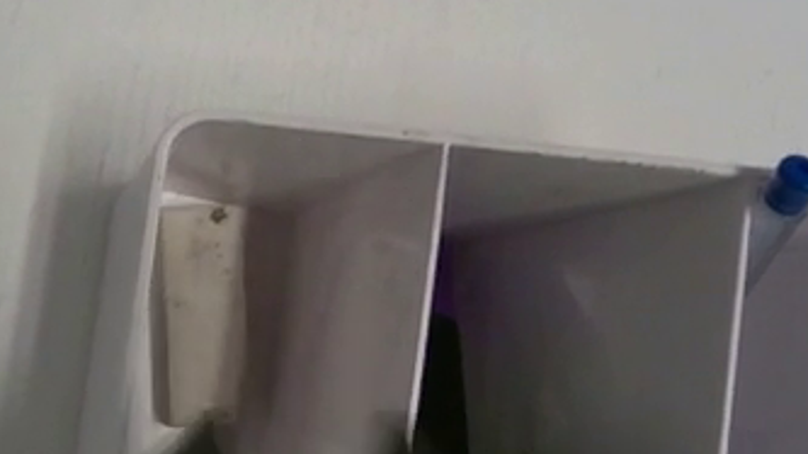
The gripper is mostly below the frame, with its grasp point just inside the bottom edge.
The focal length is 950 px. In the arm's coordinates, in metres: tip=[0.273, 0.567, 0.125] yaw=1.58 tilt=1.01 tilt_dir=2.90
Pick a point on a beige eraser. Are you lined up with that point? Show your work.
Beige eraser: at (200, 316)
Where the gripper would land, going straight down: (169, 419)
Offset right in the picture ≈ 0.004 m
Offset up in the picture ≈ 0.026 m
Picture right, in the arm's axes = (cos(yaw), sin(yaw)) = (cos(1.58), sin(1.58)) = (-0.009, 1.000)
Picture up, in the arm's axes = (-sin(yaw), cos(yaw)) = (-1.000, -0.009)
Move = offset right × picture right + offset up × picture up = 0.004 × (-0.009, 1.000) + 0.026 × (-1.000, -0.009) = (-0.026, 0.004) m
Target = tip + move = (0.273, 0.567) + (-0.026, 0.004) = (0.247, 0.571) m
Distance to move = √((-0.026)² + 0.004²) = 0.026 m
Lined up (within 0.02 m)? 0.026 ≥ 0.02, so no
